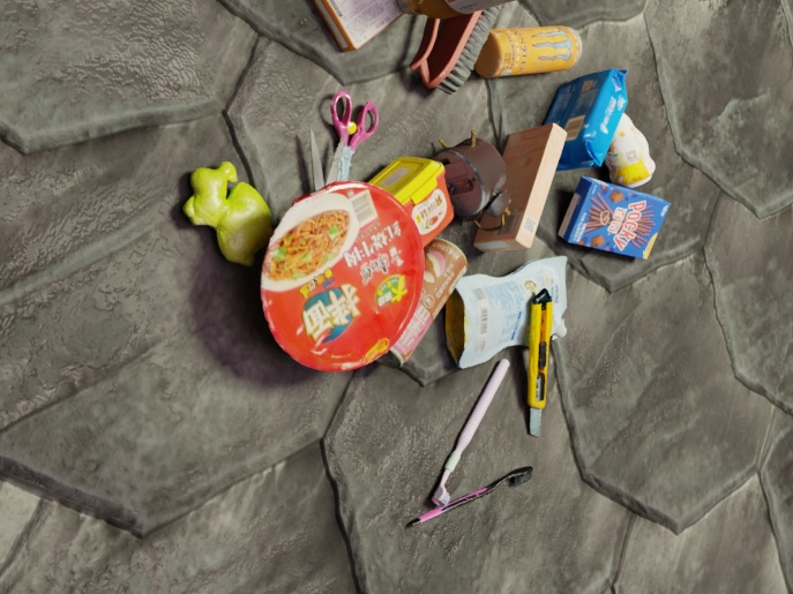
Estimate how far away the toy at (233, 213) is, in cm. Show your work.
Endpoints: (192, 171), (264, 247)
Real size ≈ 10.4 cm
Apparent size = √((264 - 192)² + (247 - 171)²) = 105 px
Focal length ≈ 1060 px
Distance from the camera = focal length · real size / apparent size = 1060 · 10.4 / 105 = 105.0 cm
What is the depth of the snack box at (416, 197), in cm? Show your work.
Endpoints: (392, 160), (448, 224)
Real size ≈ 9.3 cm
Apparent size = √((448 - 392)² + (224 - 160)²) = 85 px
Distance from the camera = focal length · real size / apparent size = 1060 · 9.3 / 85 = 116.0 cm
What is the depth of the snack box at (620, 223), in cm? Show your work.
Endpoints: (567, 206), (658, 233)
Real size ≈ 12.5 cm
Apparent size = √((658 - 567)² + (233 - 206)²) = 95 px
Distance from the camera = focal length · real size / apparent size = 1060 · 12.5 / 95 = 139.5 cm
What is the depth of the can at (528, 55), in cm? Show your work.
Endpoints: (478, 55), (582, 49)
Real size ≈ 12.9 cm
Apparent size = √((582 - 478)² + (55 - 49)²) = 104 px
Distance from the camera = focal length · real size / apparent size = 1060 · 12.9 / 104 = 131.5 cm
